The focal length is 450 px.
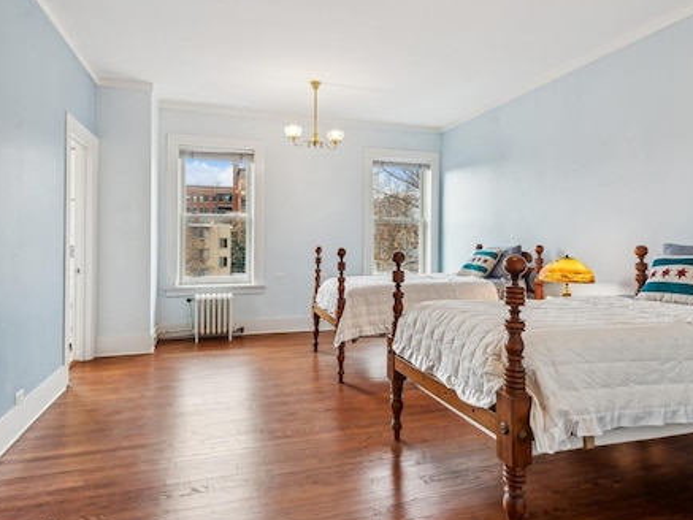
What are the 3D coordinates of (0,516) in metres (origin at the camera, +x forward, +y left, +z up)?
(1.99, 1.52, -1.12)

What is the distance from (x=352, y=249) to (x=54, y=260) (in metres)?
3.56

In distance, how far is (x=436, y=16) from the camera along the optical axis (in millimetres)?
3146

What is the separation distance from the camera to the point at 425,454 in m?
2.59

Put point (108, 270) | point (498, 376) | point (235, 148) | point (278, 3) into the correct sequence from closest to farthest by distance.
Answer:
point (498, 376)
point (278, 3)
point (108, 270)
point (235, 148)

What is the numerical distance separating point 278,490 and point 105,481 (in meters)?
0.89

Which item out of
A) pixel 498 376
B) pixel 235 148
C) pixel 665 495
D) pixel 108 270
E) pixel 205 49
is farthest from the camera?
pixel 235 148

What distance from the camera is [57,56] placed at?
3308mm

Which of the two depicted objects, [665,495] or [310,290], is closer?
[665,495]

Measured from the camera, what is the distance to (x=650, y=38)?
132 inches

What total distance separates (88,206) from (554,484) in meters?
4.42

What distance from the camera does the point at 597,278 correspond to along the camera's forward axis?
3.88m

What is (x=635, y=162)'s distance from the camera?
11.6ft

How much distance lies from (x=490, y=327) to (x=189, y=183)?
177 inches

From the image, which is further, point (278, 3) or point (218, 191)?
point (218, 191)

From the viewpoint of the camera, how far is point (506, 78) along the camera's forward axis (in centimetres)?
445

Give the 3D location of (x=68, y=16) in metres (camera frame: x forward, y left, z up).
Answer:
(3.19, 2.04, 1.79)

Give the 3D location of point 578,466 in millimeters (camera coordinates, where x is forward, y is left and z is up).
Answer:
(2475, -1258, -1120)

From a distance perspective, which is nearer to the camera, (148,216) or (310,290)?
(148,216)

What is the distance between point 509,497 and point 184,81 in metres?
4.54

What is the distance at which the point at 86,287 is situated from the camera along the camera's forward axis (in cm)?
437

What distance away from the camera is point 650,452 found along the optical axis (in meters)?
2.66

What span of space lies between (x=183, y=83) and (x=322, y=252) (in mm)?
2617
